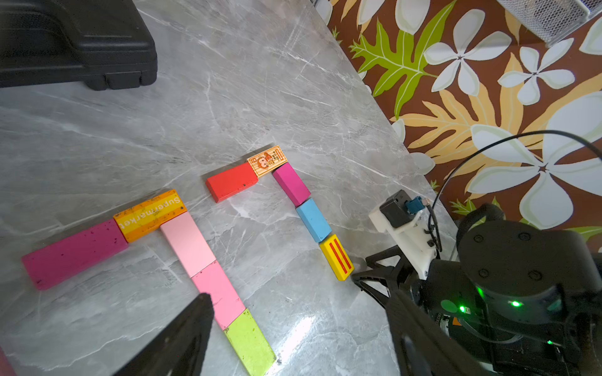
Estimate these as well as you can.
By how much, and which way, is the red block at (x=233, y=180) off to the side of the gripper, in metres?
0.086 to the left
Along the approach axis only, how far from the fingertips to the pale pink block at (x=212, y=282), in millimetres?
93
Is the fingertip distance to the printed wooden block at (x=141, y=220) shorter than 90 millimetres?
No.
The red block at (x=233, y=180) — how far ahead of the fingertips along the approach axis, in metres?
0.184
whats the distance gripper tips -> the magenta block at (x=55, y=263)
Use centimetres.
21.5
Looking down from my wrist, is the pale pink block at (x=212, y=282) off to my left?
Yes.
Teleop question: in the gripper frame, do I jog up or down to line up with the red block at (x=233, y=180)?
down
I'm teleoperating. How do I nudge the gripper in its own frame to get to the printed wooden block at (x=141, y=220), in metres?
0.158 to the left, 0.036 down and 0.112 forward
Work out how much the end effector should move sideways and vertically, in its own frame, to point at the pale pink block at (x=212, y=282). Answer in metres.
0.092 to the left and 0.098 down
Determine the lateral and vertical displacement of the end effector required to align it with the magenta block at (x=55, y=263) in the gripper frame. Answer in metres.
0.201 to the left and 0.043 down
